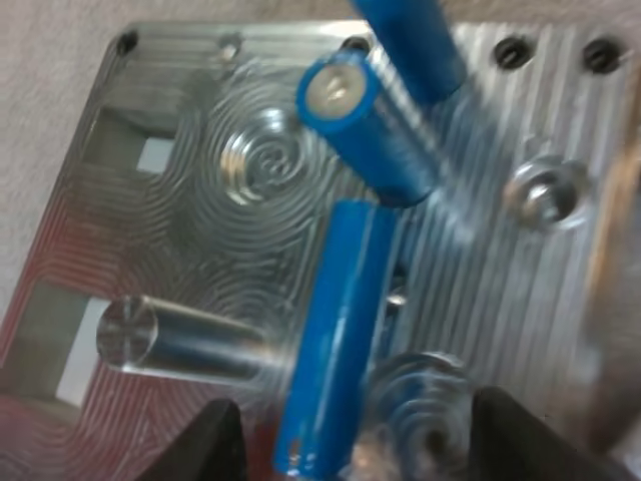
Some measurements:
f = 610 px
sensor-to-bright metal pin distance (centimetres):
14
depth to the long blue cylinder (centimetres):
14
